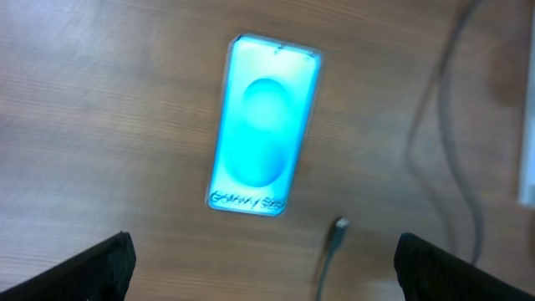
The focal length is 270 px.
A grasp on the phone requires a jaw opening of about 0.073 m.
The distance from the camera to the phone is 0.217 m.
At its longest, the phone measures roughly 0.153 m.
